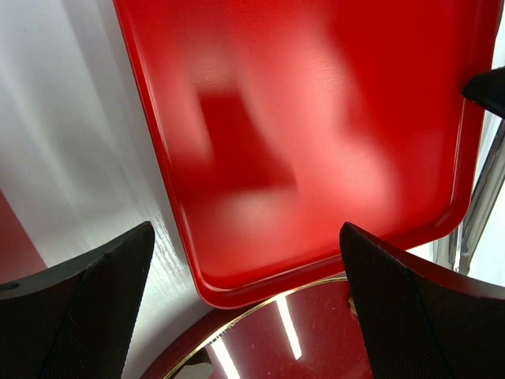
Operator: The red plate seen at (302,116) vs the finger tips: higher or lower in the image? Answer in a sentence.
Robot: In the image, the red plate seen at (302,116) appears higher than the finger tips.
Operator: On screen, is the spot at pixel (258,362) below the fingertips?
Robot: Yes.
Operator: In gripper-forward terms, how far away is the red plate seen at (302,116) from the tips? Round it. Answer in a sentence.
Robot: The approach-axis offset between the TCP and the red plate seen at (302,116) is 2 in.
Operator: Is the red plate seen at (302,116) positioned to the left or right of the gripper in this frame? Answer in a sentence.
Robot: The lateral correction needed for the red plate seen at (302,116) is to the right.
